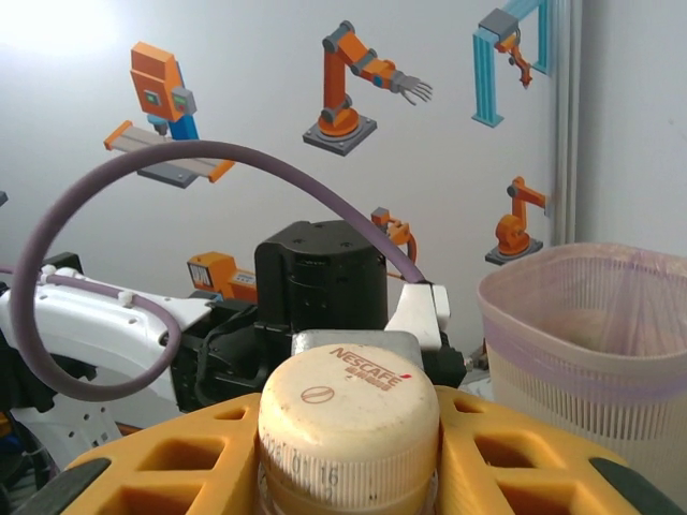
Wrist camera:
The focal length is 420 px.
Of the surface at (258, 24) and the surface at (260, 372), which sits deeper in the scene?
The surface at (258, 24)
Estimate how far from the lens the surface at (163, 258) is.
69.9 centimetres
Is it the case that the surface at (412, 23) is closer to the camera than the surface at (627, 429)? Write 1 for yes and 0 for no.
0
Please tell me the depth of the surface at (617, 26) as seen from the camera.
68.2 centimetres
